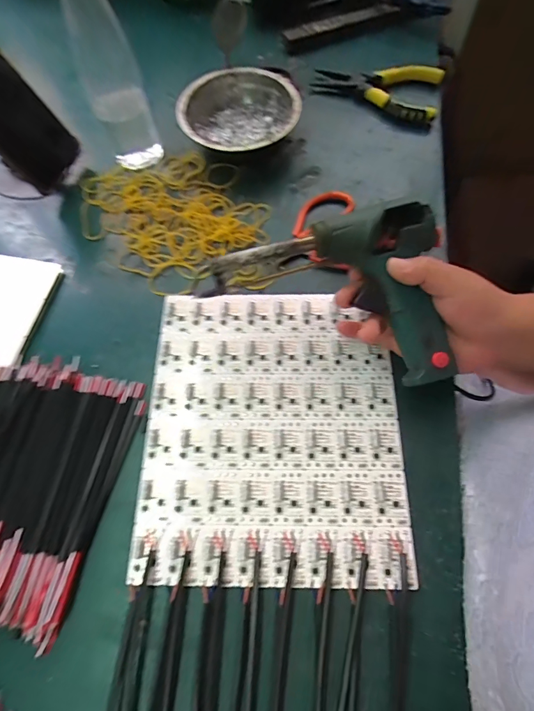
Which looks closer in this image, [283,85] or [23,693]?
[23,693]

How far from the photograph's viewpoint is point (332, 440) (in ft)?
1.046

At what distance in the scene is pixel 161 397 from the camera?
33.7 centimetres

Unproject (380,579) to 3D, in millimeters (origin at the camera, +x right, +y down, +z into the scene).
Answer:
(80, 158, 280)

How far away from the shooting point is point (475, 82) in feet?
2.127

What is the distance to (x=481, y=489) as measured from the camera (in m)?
0.294

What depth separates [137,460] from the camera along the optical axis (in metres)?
0.319

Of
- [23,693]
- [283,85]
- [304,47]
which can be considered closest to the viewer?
[23,693]

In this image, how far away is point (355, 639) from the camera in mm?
268

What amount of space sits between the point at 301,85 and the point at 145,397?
0.401 m

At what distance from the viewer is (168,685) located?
0.261m

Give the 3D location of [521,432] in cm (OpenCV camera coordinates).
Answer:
(19.5, 5.9, 30.3)

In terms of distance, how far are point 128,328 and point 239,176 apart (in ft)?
0.675

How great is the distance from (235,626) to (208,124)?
0.477 metres

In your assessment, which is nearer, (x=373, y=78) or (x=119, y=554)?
(x=119, y=554)

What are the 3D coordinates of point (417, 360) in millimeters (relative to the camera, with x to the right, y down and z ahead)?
(114, 4, 300)

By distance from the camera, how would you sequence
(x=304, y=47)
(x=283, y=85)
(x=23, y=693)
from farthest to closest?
(x=304, y=47) > (x=283, y=85) > (x=23, y=693)

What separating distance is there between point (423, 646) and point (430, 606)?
2.4 centimetres

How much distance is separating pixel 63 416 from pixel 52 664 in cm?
16.7

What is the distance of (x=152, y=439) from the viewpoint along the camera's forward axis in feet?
1.050

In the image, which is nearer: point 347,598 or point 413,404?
point 347,598

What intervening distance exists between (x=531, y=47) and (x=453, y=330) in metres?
0.590

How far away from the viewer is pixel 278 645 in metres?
0.268
